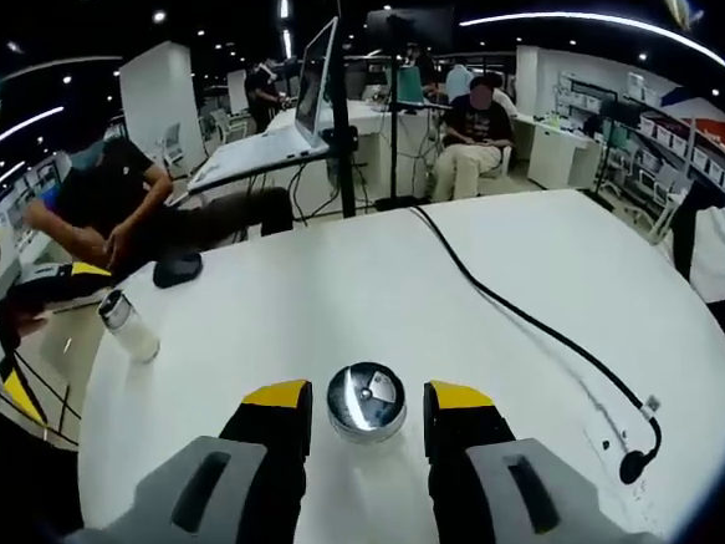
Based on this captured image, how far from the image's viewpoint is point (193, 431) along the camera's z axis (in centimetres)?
17.7

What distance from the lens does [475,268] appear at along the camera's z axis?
0.338 metres

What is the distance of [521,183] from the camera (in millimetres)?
2560

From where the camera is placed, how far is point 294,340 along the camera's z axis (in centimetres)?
26.5

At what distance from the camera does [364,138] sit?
1.931 meters

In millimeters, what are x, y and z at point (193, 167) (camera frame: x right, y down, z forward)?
(-2832, -1720, 3451)

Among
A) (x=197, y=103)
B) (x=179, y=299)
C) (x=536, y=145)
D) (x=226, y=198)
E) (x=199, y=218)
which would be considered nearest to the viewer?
(x=179, y=299)

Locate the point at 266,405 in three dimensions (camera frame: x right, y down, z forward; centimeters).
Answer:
(-3.5, 4.9, 8.3)

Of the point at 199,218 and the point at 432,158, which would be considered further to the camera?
the point at 432,158

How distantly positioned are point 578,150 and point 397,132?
2.508 meters

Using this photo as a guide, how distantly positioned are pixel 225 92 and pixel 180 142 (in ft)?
5.944

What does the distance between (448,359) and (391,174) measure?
64.10 inches

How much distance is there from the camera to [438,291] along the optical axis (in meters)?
0.310

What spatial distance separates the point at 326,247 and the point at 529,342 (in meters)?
0.307

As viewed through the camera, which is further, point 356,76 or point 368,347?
point 356,76

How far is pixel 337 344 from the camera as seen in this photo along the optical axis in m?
0.260

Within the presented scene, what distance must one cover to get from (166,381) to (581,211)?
2.847 feet

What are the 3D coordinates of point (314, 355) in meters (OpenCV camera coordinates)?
(-0.049, 0.084, 0.250)

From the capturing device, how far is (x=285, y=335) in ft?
0.885

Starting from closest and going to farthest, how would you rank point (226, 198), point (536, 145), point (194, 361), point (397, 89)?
point (194, 361) < point (226, 198) < point (397, 89) < point (536, 145)

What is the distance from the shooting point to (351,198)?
67.6cm

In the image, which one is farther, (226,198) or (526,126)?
(526,126)

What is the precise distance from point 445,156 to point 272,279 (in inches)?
65.62
